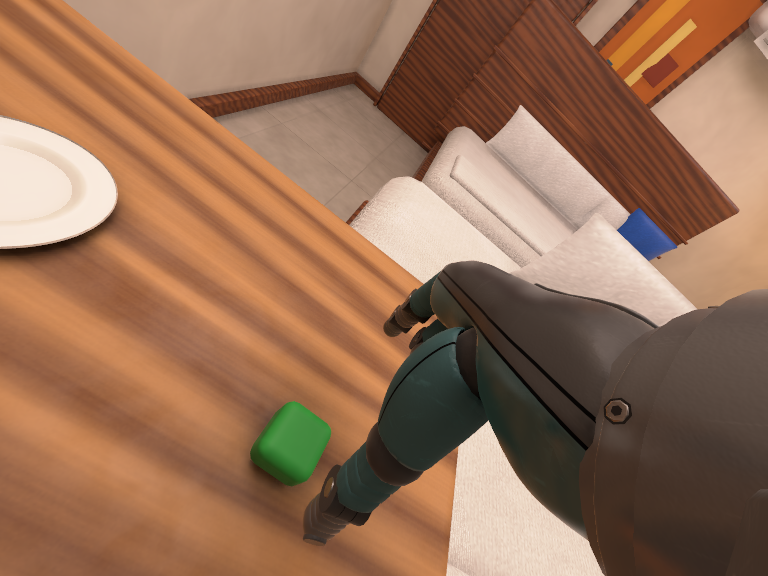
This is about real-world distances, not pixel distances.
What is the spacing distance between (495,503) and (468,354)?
2.179 feet

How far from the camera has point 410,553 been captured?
221mm

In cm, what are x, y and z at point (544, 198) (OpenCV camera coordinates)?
(136.3, -76.0, 258.2)

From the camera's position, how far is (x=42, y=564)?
134 mm

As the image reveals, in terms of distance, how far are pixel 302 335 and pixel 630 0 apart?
363.1 centimetres

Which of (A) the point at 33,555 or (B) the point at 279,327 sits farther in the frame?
(B) the point at 279,327

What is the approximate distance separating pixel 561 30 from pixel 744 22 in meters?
1.270

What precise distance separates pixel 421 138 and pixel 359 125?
0.837 metres

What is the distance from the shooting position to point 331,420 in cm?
24.3

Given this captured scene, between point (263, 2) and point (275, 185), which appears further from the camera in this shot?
point (263, 2)

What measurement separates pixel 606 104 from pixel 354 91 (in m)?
2.198

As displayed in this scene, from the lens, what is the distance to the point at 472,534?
0.521m

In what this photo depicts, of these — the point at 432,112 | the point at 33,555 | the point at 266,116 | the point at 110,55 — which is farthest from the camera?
the point at 432,112

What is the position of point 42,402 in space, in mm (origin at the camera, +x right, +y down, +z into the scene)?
(-180, 60, 160)

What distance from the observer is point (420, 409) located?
0.291 feet

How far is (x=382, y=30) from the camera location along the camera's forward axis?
112.87 inches

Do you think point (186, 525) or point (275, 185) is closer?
point (186, 525)

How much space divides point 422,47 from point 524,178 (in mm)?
1506

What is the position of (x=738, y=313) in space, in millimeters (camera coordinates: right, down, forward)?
(48, 3, 41)

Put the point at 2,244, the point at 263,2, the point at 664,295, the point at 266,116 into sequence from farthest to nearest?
1. the point at 266,116
2. the point at 263,2
3. the point at 664,295
4. the point at 2,244

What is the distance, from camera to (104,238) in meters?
0.222

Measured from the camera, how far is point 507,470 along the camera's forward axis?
2.127ft

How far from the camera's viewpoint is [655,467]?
0.120ft
